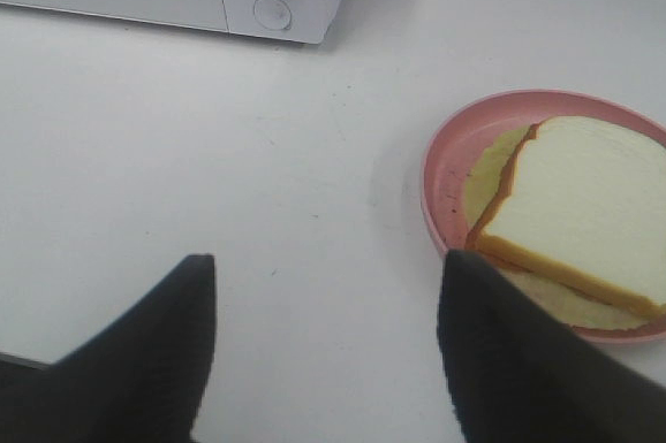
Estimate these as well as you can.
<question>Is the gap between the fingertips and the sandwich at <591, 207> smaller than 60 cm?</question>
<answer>yep</answer>
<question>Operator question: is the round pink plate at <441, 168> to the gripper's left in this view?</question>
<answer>nope</answer>
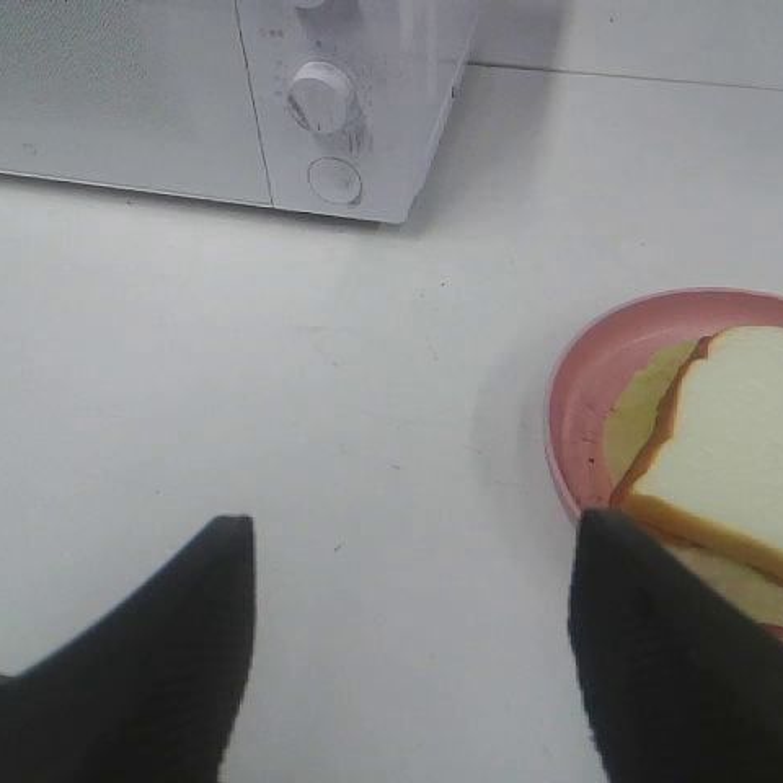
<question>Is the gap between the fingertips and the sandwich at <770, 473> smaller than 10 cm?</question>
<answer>nope</answer>
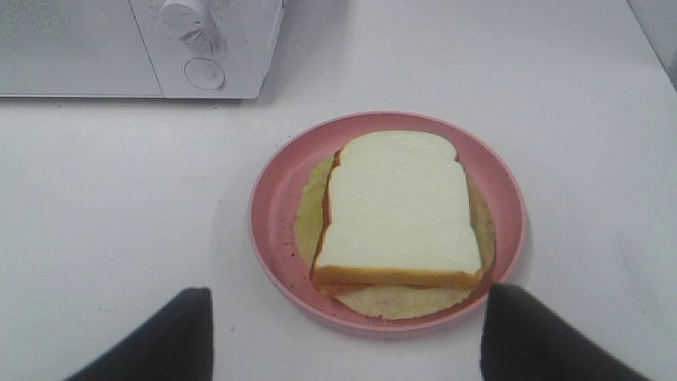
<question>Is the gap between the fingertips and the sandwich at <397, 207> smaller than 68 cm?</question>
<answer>yep</answer>
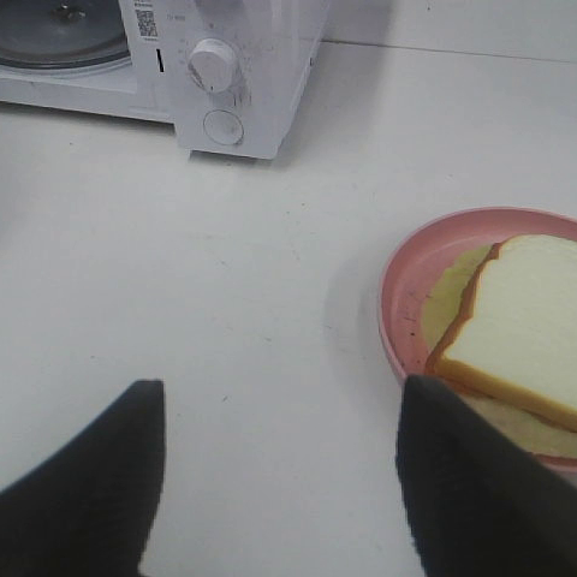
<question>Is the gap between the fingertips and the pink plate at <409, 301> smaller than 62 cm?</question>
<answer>yep</answer>
